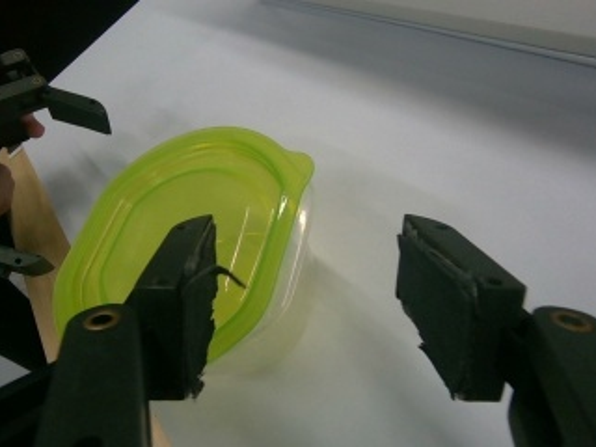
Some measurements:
(1) Which one is more in the foreground, the spot at pixel <51, 306> or the spot at pixel <367, 360>?
Solution: Comparing the spot at pixel <51, 306> and the spot at pixel <367, 360>, the smaller distance from the camera belongs to the spot at pixel <367, 360>.
(2) Which one is more in the foreground, the spot at pixel <531, 67> or the spot at pixel <304, 395>?
Solution: Comparing the spot at pixel <531, 67> and the spot at pixel <304, 395>, the smaller distance from the camera belongs to the spot at pixel <304, 395>.
(3) Which one is more in the foreground, the spot at pixel <215, 92> or the spot at pixel <595, 257>?
Solution: Comparing the spot at pixel <215, 92> and the spot at pixel <595, 257>, the smaller distance from the camera belongs to the spot at pixel <595, 257>.
(4) Could you estimate how far the spot at pixel <45, 300> is from the camera?
Solution: From where the picture was taken, the spot at pixel <45, 300> is about 0.28 m away.
(5) Determine the distance from the spot at pixel <367, 360> to the spot at pixel <51, 306>.
Solution: Measured in 3D, the distance from the spot at pixel <367, 360> to the spot at pixel <51, 306> is 0.23 m.
(6) What's the 3D distance the spot at pixel <531, 67> to the spot at pixel <45, 300>?
Solution: The spot at pixel <45, 300> lies at a distance from the spot at pixel <531, 67> of about 0.33 m.
